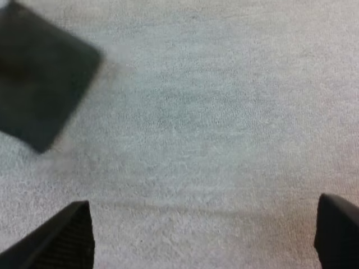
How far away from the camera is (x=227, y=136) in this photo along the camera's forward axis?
15.75 inches

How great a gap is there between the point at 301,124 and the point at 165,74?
18.1 centimetres

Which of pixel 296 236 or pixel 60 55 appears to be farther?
pixel 60 55

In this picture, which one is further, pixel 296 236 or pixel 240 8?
pixel 240 8

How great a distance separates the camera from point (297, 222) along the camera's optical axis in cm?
35.4

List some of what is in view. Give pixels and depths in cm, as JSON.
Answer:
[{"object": "folded towel", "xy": [39, 73], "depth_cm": 49.1}]

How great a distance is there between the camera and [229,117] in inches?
16.01

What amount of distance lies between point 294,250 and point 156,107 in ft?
0.749

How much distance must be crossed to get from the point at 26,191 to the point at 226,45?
1.036ft

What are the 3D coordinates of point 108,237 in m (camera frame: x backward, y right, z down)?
(-0.394, -0.087, 0.112)

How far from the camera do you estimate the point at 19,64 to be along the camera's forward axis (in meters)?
0.505

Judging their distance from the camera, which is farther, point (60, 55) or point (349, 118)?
point (60, 55)

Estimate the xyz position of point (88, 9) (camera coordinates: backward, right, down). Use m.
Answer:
(-0.508, -0.140, -0.193)

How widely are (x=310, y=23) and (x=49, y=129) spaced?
360 mm

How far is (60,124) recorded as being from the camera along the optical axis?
457mm

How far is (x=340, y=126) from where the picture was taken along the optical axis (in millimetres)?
375

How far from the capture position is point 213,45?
0.442 meters

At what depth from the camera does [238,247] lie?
360 millimetres
